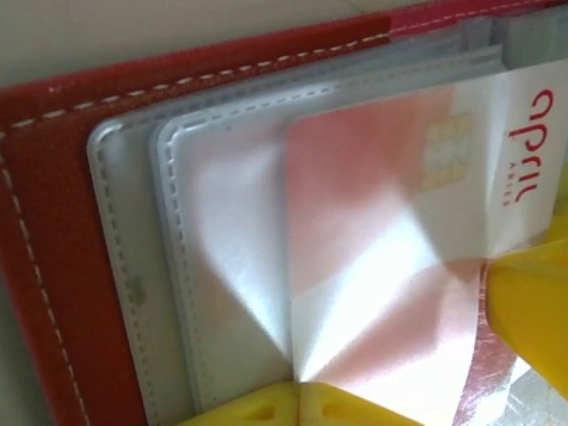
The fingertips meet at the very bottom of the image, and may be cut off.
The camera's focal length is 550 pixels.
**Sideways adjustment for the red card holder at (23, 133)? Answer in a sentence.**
The sideways correction needed to align the end effector with the red card holder at (23, 133) is 2.8 cm left.

